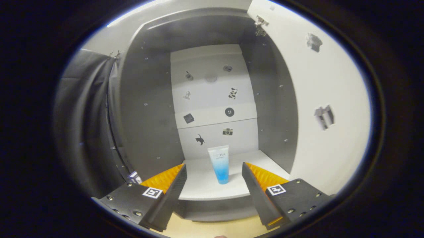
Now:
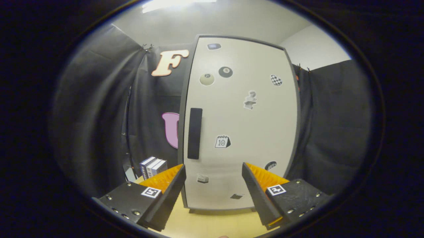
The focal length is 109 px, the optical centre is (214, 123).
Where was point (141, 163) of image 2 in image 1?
[130, 176]
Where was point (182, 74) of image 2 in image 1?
hidden
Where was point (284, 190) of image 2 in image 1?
on the gripper
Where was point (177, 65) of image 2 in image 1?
hidden
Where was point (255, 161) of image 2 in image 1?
hidden
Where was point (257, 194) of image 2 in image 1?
on the gripper
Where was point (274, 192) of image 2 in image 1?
on the gripper
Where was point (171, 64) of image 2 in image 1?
hidden
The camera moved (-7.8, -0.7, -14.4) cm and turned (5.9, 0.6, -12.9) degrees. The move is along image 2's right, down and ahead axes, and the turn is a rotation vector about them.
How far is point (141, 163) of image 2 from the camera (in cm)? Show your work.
Same point in image 1: (130, 176)
Lens distortion: too large to triangulate
Depth by eye ~ 43.8 cm
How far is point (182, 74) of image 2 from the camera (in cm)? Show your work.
Same point in image 1: hidden, so can't triangulate
Depth by eye ~ 68.3 cm
